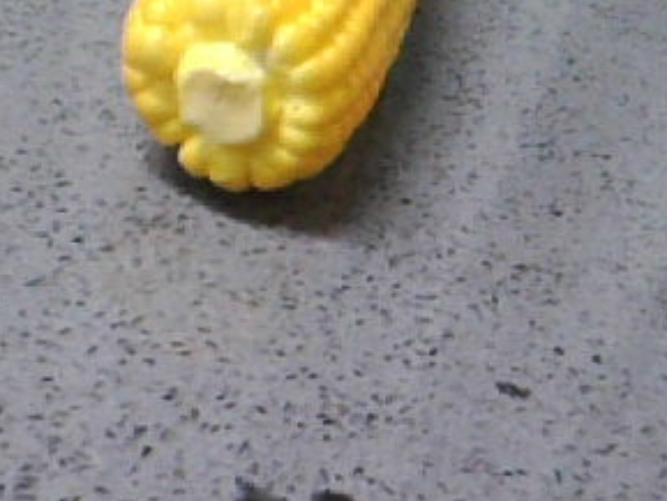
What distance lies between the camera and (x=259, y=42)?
208 mm

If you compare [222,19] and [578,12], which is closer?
[222,19]

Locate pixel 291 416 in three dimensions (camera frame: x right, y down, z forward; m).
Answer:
(-0.007, 0.028, 0.187)

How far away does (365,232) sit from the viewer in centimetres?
23.5

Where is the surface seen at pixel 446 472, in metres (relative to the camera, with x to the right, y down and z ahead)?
(0.019, 0.036, 0.186)

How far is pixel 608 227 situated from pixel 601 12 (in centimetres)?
12.5

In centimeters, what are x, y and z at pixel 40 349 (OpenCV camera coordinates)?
(-4.9, 1.6, 18.6)

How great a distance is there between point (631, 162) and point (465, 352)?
99mm

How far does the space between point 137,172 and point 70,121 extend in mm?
22

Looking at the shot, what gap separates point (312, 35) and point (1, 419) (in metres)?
0.089

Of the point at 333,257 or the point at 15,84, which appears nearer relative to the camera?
the point at 333,257

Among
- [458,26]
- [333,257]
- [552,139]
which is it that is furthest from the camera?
[458,26]

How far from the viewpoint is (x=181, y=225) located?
0.222m

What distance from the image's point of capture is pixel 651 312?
23.6cm

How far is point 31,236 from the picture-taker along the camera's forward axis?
0.209 meters

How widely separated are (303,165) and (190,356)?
1.88 inches

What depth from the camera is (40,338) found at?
188mm

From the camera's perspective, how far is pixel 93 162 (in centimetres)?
23.2

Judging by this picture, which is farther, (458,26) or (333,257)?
(458,26)

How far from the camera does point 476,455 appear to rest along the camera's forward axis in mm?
190

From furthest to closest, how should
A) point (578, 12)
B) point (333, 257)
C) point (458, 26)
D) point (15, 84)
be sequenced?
point (578, 12)
point (458, 26)
point (15, 84)
point (333, 257)

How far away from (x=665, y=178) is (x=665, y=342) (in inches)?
2.66

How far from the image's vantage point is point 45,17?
10.90 inches
